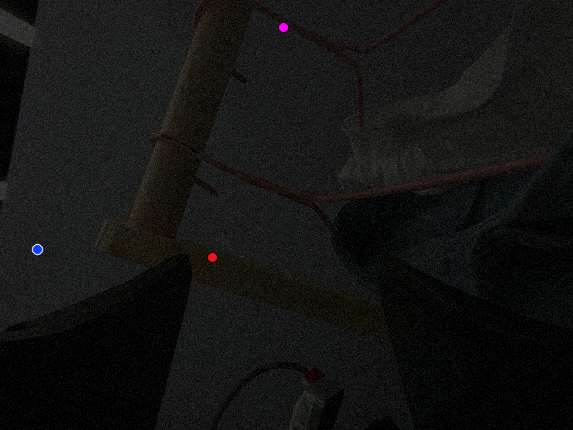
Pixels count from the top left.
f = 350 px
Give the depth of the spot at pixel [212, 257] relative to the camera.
The spot at pixel [212, 257] sits about 8.0 inches away.
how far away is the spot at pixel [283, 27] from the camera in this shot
I'd estimate 20.7 inches.
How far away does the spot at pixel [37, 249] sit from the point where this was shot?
Somewhere near 22.4 inches.
